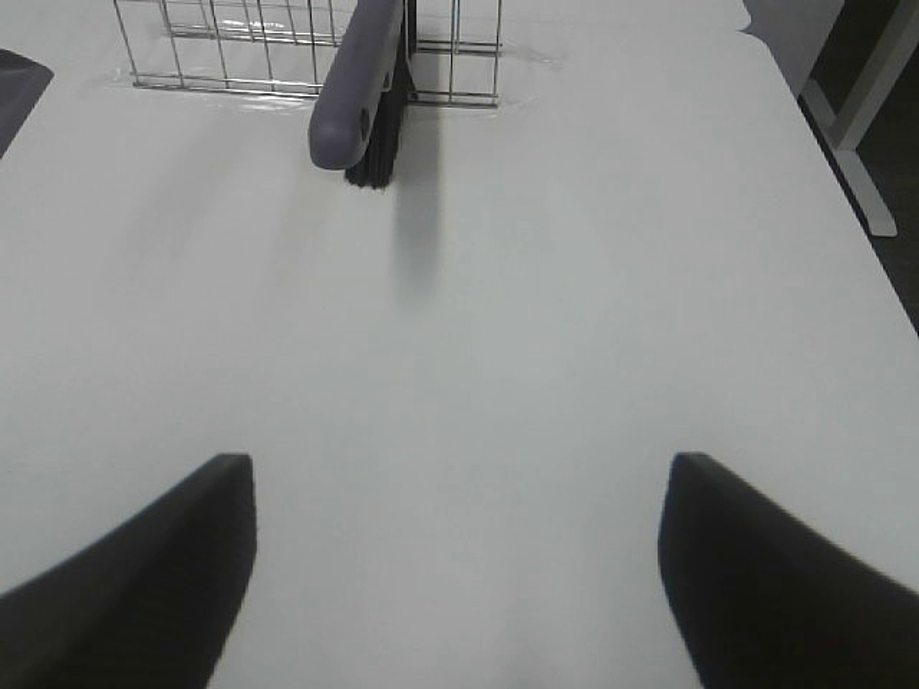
Query: How far ahead of the fingertips is the brush handle at pixel (359,78), measured along the gripper's pointing direction, in inches? Answer in JSON.
Result: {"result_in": 12.6}
Query: Does the ray from the fingers go within 2 inches of the brush handle at pixel (359,78)? Answer in JSON.
Result: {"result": false}
